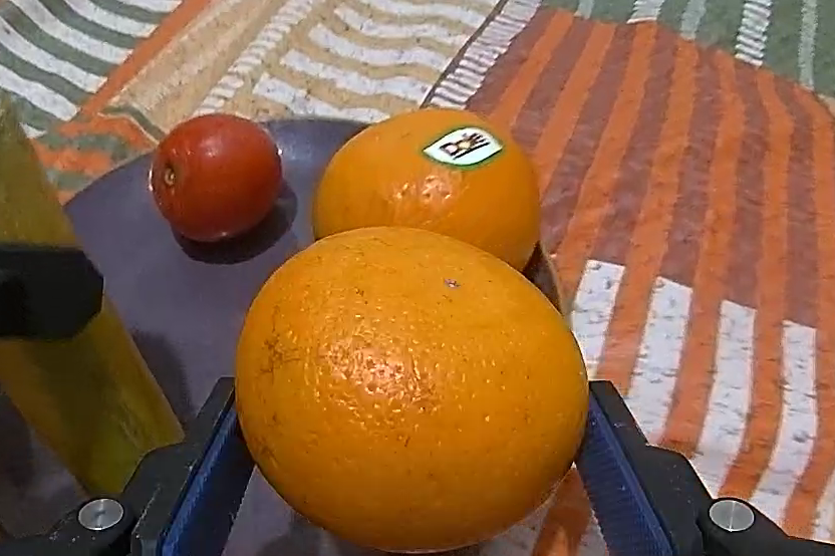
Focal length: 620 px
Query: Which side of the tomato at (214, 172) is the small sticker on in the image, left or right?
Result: right
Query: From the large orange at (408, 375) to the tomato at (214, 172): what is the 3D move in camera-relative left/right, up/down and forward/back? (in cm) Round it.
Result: left 6 centimeters / up 4 centimeters / forward 11 centimeters
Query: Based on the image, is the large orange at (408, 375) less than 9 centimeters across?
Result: yes
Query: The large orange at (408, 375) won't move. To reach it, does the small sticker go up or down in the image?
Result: down
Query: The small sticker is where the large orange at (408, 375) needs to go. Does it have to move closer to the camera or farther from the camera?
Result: farther
